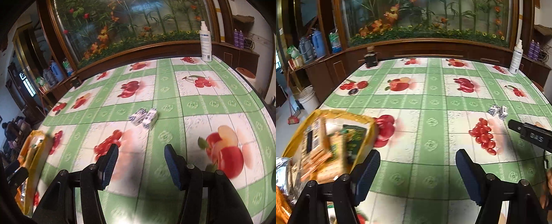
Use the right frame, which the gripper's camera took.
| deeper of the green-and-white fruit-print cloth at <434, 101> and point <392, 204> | the green-and-white fruit-print cloth at <434, 101> |
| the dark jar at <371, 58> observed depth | 51.5 cm |
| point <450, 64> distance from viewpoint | 49.4 cm |
